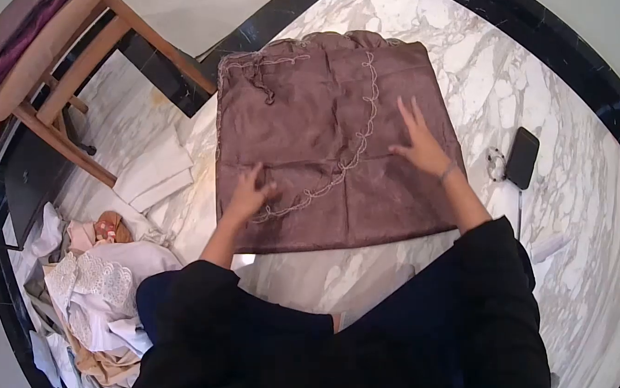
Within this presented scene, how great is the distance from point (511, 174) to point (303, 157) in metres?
0.527

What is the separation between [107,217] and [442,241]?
841 mm

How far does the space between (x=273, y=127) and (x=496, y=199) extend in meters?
0.581

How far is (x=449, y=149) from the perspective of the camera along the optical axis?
0.599 metres

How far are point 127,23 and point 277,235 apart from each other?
1.895ft

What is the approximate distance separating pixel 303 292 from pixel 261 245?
0.138m

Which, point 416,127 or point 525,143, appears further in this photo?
point 525,143

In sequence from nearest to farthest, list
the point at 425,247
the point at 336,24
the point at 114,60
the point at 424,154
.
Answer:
the point at 424,154 < the point at 425,247 < the point at 336,24 < the point at 114,60

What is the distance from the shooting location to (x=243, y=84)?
71.2 cm

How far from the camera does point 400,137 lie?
0.634 meters

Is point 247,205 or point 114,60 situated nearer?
point 247,205

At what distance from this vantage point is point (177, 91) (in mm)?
1101

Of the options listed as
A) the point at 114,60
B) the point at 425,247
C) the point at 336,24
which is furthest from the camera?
the point at 114,60

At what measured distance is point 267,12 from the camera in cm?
78.4

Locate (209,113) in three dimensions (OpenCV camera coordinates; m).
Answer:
(-0.276, -0.219, 0.725)

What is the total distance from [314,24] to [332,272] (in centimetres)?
69.0

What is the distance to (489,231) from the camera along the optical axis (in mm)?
428

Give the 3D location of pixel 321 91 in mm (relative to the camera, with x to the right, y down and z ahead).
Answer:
(29, -254, 680)

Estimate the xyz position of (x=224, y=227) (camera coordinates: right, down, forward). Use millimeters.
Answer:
(-148, 60, 482)

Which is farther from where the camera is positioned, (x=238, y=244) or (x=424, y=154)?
(x=238, y=244)

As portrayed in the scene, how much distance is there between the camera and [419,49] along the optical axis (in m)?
0.669

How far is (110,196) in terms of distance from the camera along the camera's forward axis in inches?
25.75

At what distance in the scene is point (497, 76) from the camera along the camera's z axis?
649 mm
